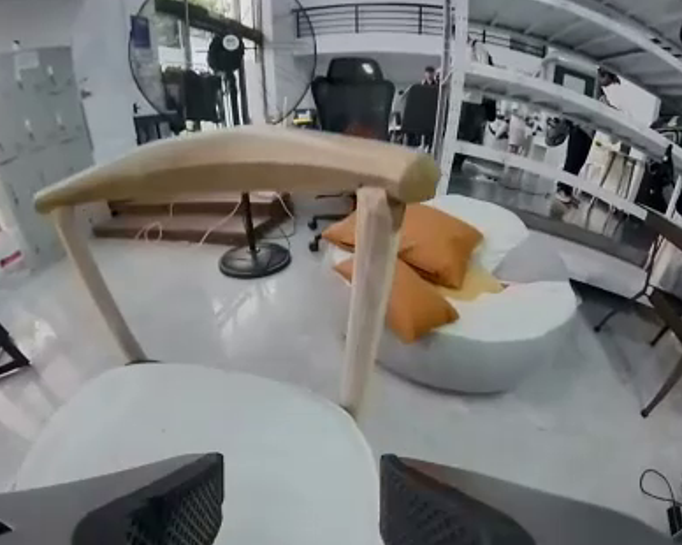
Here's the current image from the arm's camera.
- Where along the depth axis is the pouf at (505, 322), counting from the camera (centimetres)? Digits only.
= 76.2
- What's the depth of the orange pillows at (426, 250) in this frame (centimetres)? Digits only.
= 96.9
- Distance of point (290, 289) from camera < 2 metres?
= yes
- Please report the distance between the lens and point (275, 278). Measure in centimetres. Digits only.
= 145.1
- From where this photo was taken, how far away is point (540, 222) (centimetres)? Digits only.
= 200.2
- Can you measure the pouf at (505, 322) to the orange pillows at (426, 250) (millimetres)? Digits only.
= 362
